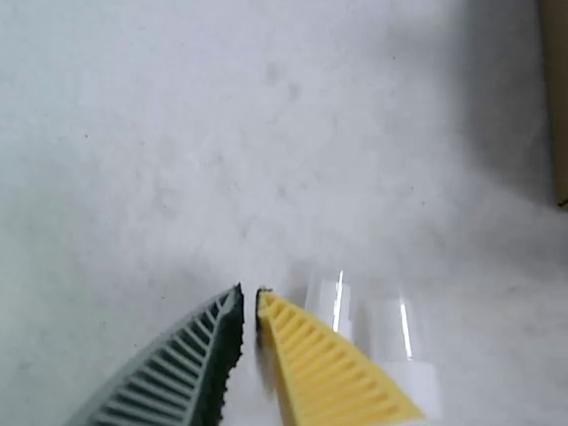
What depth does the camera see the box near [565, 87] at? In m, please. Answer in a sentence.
The depth is 0.188 m.

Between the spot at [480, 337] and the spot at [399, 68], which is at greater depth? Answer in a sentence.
The spot at [399, 68] is the more distant one.

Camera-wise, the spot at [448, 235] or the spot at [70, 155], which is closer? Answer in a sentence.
The spot at [448, 235] is nearer the lens.

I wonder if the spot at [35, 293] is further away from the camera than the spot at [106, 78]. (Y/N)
N

